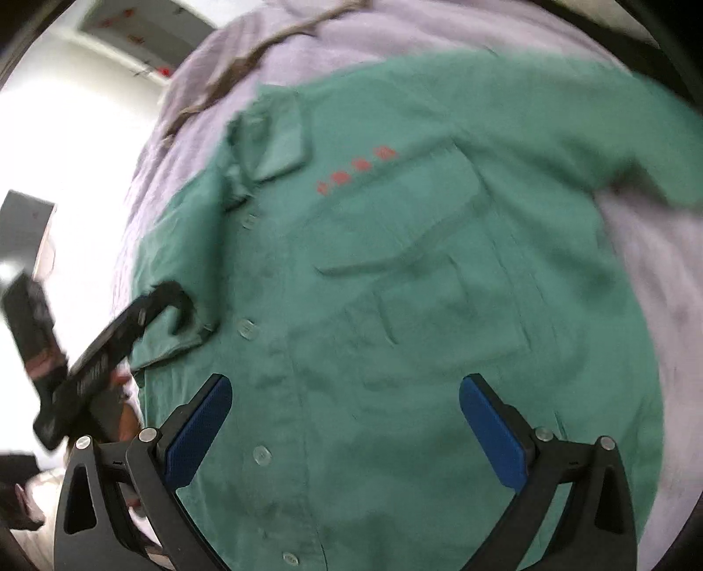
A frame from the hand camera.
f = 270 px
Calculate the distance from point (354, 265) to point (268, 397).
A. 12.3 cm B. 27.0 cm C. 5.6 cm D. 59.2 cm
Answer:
A
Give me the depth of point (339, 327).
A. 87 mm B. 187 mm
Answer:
B
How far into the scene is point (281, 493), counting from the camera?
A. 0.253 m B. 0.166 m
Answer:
B
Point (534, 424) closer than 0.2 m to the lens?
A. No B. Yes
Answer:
B
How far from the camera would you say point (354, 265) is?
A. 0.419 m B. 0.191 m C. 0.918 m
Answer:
B
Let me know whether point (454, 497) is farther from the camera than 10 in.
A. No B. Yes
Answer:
A
